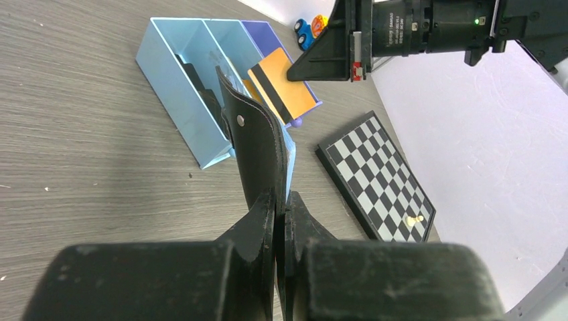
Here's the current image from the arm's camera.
* **estimated depth of the orange credit card at pixel (x=281, y=90):** 36.7 cm
* **closer to camera (the surface at (x=274, y=219) vs the surface at (x=252, y=151)):** the surface at (x=274, y=219)
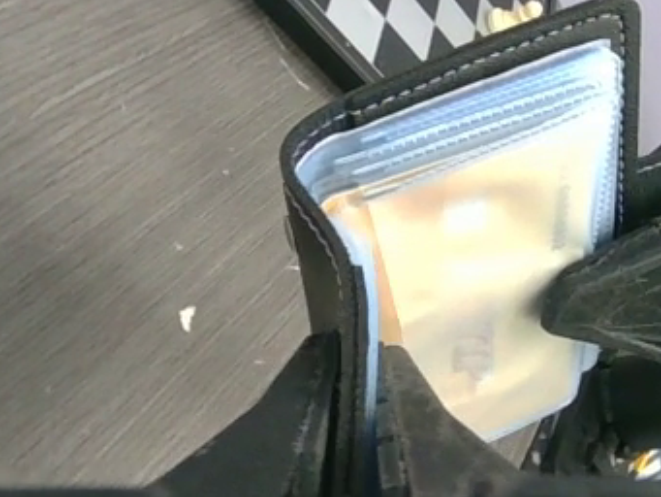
* **estimated depth of the surface at (x=462, y=233):** 15.4 cm
* **closer to camera (the surface at (x=526, y=313) vs the surface at (x=92, y=276)):** the surface at (x=526, y=313)
